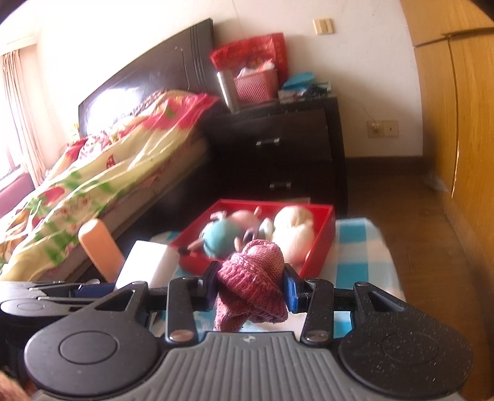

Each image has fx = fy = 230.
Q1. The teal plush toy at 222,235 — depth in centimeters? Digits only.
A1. 38.9

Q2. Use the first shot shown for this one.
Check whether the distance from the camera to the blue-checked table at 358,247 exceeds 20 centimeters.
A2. Yep

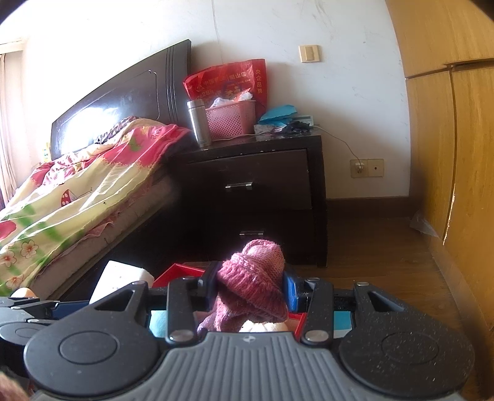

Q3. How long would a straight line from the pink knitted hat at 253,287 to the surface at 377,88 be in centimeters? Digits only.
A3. 105.6

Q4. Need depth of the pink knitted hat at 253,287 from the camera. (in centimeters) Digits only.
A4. 10.8

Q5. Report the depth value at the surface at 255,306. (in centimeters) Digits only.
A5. 10.9

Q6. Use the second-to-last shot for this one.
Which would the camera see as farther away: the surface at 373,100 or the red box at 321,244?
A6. surface at 373,100

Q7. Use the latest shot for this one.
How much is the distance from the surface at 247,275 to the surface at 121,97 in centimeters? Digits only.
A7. 135.3

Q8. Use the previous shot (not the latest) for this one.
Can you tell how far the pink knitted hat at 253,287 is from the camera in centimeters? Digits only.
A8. 10.8

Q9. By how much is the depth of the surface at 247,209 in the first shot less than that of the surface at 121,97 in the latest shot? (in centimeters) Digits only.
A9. 51.1

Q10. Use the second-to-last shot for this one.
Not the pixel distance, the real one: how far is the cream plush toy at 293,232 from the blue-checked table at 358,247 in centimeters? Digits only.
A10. 13.4

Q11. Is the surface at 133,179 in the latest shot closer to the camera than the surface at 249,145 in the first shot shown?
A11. Yep

